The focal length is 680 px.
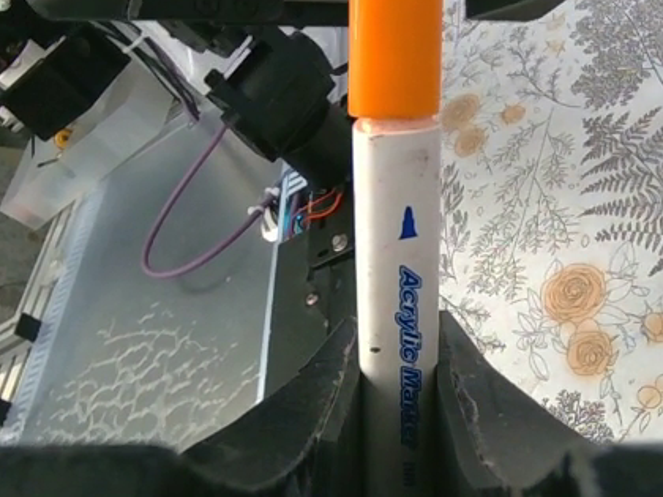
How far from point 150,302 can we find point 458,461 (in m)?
0.664

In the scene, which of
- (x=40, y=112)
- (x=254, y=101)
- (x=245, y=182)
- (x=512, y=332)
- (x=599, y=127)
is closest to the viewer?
(x=512, y=332)

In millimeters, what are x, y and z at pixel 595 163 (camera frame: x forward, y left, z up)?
(430, -173, 56)

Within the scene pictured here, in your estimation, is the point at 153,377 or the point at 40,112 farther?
the point at 40,112

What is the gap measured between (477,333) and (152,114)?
63.4 cm

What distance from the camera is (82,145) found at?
950mm

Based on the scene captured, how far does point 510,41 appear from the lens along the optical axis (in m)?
0.559

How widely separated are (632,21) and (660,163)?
0.466 feet

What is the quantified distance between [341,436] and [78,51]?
0.939 m

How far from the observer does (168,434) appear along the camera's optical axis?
56.6cm

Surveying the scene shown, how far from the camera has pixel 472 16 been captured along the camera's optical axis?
7.05 inches

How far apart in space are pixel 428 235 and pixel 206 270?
58.6 cm

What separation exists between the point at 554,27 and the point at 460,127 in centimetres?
11.1

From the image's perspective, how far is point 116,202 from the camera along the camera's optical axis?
35.43 inches

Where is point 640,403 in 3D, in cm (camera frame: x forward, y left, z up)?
(33.0, -15.5, -7.8)

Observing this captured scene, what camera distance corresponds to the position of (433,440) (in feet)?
0.350

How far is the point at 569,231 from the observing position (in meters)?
0.416

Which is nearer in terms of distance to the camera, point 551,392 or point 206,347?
point 551,392

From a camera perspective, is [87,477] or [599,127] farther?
[599,127]

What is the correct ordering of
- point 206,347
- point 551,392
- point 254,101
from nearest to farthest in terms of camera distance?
point 551,392 → point 254,101 → point 206,347

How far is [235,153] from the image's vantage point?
0.758m

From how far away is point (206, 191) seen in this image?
759 millimetres

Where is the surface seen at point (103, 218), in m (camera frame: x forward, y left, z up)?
(0.899, 0.286, 0.038)
